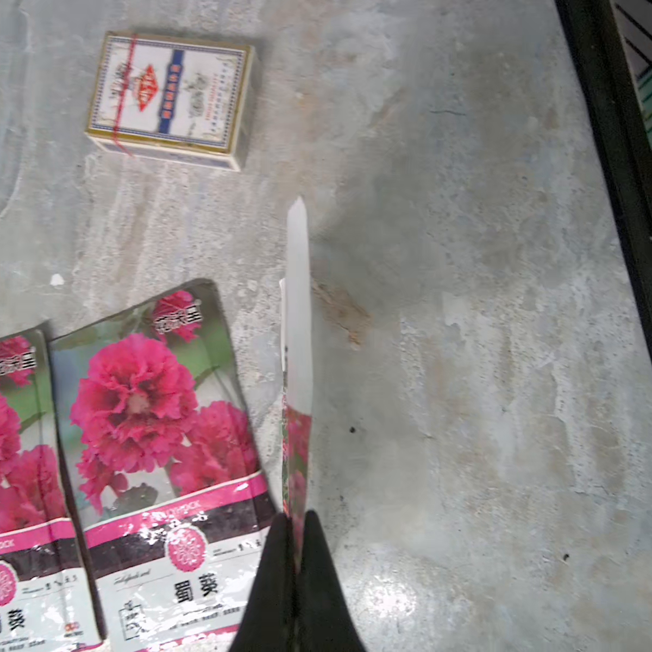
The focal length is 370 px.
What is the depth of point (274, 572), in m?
0.072
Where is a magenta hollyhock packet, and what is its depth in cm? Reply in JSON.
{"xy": [175, 510], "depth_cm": 20.6}
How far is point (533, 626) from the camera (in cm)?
18.5
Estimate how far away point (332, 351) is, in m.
0.204
